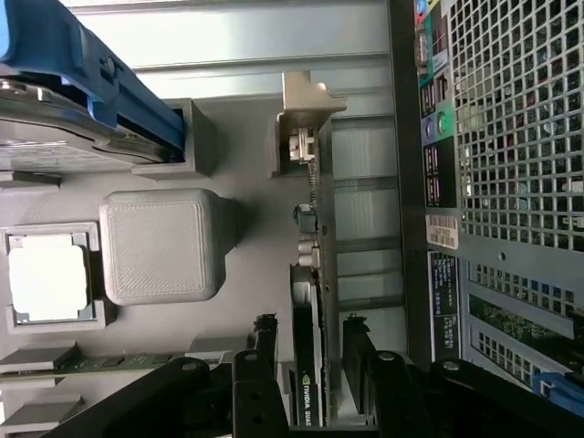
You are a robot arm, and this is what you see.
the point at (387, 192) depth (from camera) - 234mm
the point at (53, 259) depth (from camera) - 209mm
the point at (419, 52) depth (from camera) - 206mm
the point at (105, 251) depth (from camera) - 89mm
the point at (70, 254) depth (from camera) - 209mm
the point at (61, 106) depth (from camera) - 91mm
